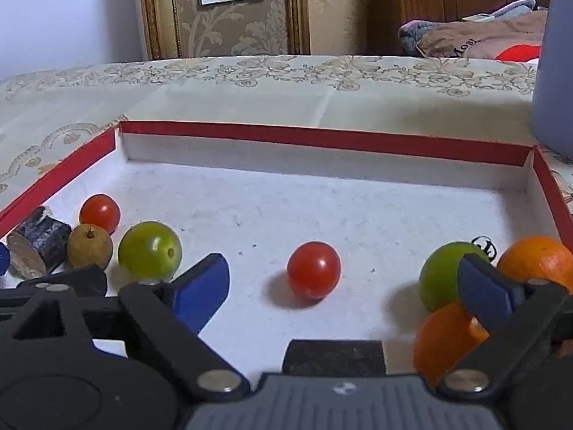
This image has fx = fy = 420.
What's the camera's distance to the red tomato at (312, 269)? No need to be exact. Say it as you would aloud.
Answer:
nineteen centimetres
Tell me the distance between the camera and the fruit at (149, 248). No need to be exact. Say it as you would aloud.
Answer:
nineteen centimetres
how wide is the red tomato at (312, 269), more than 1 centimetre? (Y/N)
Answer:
Y
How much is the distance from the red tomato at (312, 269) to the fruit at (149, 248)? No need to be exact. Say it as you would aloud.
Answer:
eight centimetres
